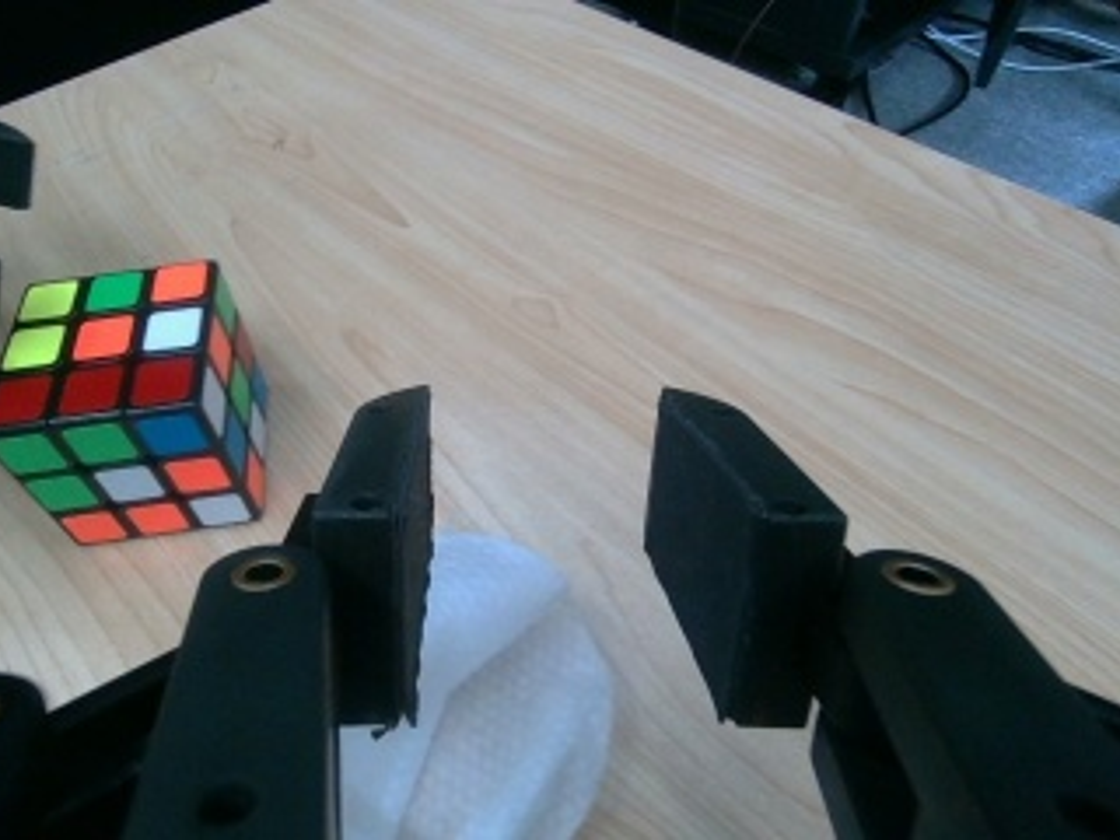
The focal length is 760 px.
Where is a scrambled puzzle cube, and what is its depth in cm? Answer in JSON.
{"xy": [120, 421], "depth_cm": 18.5}
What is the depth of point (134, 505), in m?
0.21
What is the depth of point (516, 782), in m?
0.18
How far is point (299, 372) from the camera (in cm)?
26.5
